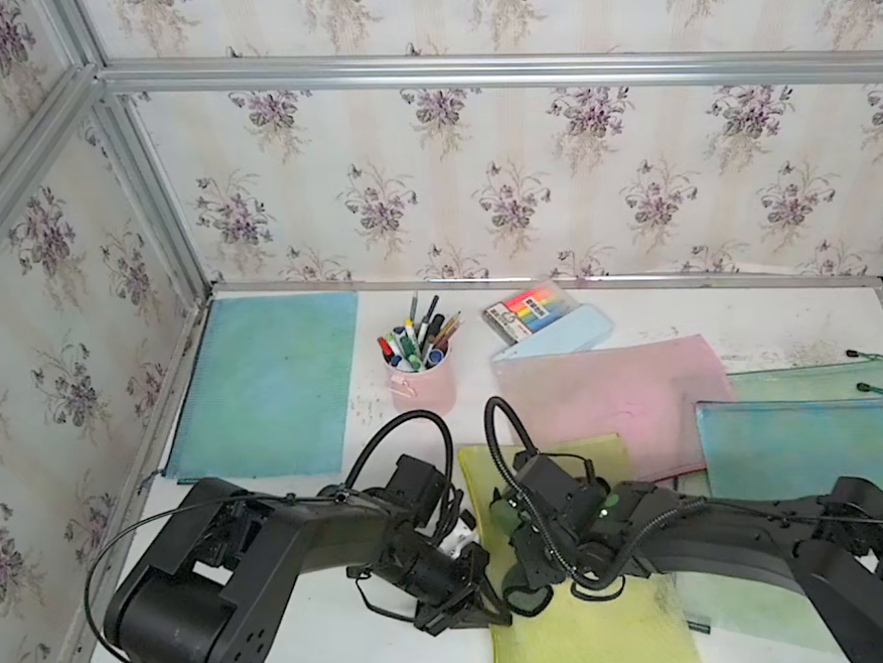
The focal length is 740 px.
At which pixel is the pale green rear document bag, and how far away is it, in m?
(852, 381), 1.106 m
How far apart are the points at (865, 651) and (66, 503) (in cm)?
92.7
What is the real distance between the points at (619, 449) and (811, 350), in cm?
36.8
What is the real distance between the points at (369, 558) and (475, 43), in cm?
67.8
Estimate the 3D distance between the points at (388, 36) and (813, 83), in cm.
58.6
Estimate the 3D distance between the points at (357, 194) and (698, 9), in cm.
56.0
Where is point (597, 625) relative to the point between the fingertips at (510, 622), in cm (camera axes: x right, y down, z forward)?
10.2, 0.4, 0.1
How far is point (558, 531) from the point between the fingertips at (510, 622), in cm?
21.6
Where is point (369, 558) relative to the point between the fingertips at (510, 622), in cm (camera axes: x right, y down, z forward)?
-12.5, -12.8, -19.2
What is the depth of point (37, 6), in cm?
86.5
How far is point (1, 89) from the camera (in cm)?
81.7
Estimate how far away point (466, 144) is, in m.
1.097
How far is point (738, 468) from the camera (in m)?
1.004
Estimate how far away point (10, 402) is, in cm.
82.9
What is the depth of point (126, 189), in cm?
106.6
